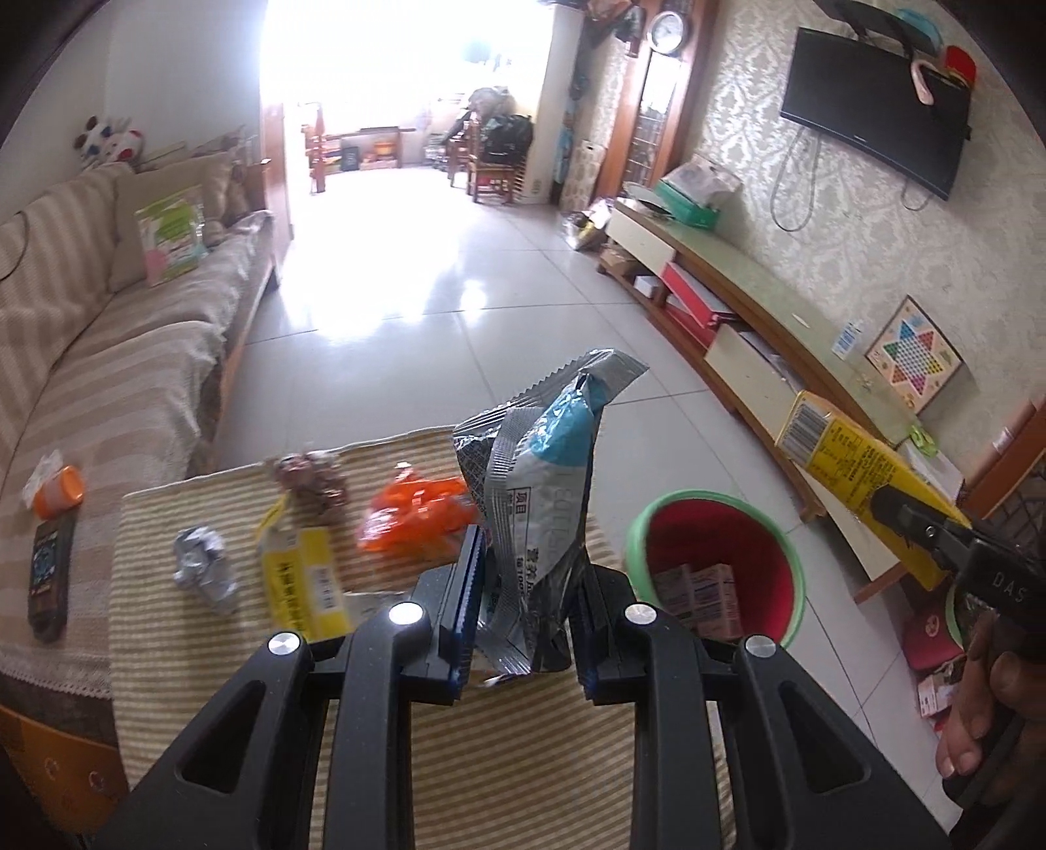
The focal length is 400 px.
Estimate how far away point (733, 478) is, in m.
1.079
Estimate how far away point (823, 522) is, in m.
1.005
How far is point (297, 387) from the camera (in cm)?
107.4
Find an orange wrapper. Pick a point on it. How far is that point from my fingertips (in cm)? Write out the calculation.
Where the fingertips would meet: pixel (523, 545), depth ≈ 13.1 cm
Orange wrapper: pixel (418, 516), depth ≈ 31.3 cm
Ahead = object depth − fingertip depth = 31.3 − 13.1 = 18.2 cm
Right of the fingertips ≈ -8.5 cm
Down from the fingertips ≈ 2.6 cm
Total distance = √(ahead² + right² + down²) = √(18.2² + (-8.5)² + 2.6²) = 20.3 cm
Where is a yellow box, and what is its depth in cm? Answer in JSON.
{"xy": [301, 581], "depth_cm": 27.7}
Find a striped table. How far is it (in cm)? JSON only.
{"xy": [216, 661], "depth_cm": 23.0}
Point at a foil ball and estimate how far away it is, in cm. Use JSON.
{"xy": [202, 569], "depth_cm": 24.5}
